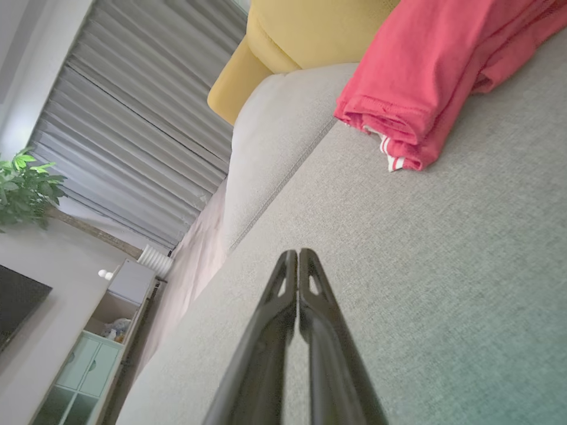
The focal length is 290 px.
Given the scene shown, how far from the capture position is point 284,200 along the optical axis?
0.392 m

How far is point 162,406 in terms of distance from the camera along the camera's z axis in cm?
34.5

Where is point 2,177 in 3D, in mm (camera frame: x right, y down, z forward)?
(-2621, -323, 2752)

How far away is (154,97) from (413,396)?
3.877m

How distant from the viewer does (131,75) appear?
3319mm

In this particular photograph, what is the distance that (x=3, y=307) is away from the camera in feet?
7.009

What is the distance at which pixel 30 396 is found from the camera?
185.4 cm

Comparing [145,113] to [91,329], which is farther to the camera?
[145,113]

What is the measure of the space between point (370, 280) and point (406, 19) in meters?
0.195

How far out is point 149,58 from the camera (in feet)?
10.739

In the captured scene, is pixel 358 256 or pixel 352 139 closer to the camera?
pixel 358 256

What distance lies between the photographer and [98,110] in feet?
11.177

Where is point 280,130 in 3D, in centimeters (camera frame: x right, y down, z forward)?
(-0.6, -20.1, 73.9)

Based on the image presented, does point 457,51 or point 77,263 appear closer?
point 457,51

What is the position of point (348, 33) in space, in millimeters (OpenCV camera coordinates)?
(139, -378, 638)

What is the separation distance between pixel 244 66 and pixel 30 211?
2497mm

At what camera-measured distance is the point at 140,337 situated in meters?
2.735

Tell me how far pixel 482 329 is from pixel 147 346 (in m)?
2.679

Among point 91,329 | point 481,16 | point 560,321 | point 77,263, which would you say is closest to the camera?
point 560,321

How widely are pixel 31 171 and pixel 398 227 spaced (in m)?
3.730

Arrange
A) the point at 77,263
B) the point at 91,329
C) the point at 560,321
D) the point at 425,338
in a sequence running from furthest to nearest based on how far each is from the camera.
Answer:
the point at 77,263 > the point at 91,329 > the point at 425,338 > the point at 560,321

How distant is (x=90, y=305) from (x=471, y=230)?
129.28 inches

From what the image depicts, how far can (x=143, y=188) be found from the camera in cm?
379.9
